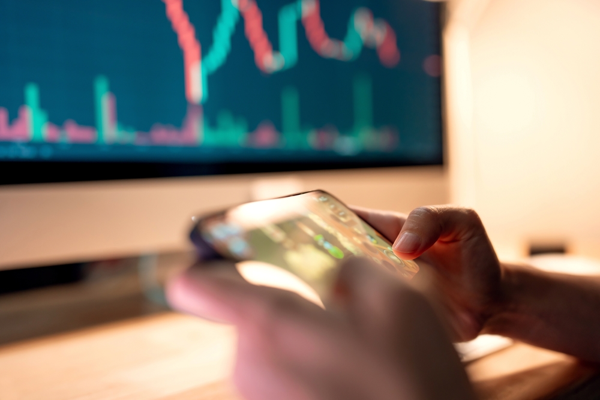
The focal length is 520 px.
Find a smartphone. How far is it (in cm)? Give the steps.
Position in the image: (296, 237)
Edges: (195, 226), (417, 265)
Apparent span = sqrt((417 - 195)**2 + (265 - 226)**2) = 225 px
Actual span ~ 13.0 cm
Distance = focal length * actual span / apparent span = 520 * 13.0 / 225 = 30.0 cm
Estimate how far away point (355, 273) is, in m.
0.21
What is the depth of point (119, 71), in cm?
42.2
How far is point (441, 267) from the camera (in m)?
0.30
